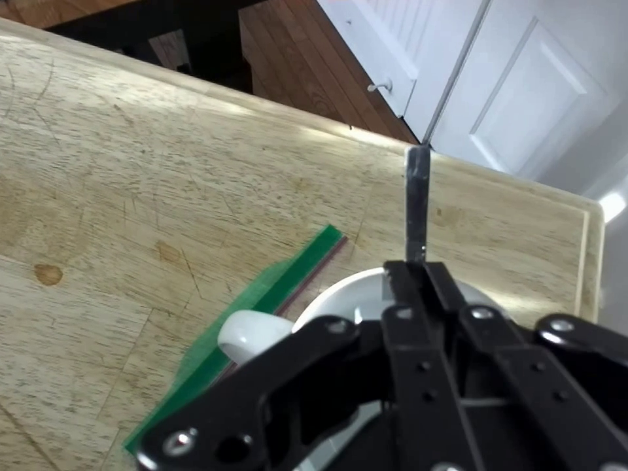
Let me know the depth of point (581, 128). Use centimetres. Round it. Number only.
96

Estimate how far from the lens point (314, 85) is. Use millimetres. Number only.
1581

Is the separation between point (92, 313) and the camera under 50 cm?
Yes

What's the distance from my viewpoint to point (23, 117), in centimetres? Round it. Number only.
33

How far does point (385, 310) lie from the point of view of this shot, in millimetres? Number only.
129

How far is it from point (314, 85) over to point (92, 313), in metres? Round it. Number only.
1.42

